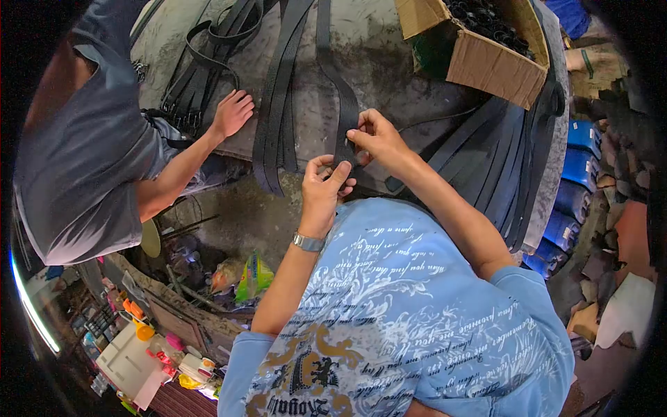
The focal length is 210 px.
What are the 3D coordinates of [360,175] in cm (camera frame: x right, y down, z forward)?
(5.5, -10.2, 50.4)

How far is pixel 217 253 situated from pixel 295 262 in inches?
58.21

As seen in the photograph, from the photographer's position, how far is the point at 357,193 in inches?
20.36

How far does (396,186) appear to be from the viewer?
0.498 metres

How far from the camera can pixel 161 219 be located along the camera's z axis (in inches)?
49.60

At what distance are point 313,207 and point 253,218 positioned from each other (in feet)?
3.929

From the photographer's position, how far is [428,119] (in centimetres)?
45.1

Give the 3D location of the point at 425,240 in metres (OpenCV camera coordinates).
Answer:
(0.124, 0.031, 0.284)

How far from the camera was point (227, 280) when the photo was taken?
1.117 m

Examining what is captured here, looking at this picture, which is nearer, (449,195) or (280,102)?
(449,195)

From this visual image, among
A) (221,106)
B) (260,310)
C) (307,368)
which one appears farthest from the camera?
(221,106)

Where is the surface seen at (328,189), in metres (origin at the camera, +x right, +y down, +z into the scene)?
(-0.015, -0.048, 0.354)

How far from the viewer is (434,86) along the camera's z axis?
420mm

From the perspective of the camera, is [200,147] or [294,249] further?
[200,147]

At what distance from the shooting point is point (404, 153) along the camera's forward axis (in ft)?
1.001

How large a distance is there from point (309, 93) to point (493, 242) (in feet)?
1.662

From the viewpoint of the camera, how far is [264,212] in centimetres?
139.6

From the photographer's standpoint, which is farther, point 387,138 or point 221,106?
point 221,106

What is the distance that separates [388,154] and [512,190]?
16.79 inches

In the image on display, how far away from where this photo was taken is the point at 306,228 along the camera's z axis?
0.348 m

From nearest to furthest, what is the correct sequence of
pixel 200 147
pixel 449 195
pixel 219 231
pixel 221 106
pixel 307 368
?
pixel 307 368, pixel 449 195, pixel 200 147, pixel 221 106, pixel 219 231

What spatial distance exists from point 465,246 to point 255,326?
38.6 cm

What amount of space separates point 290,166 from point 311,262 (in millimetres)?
267
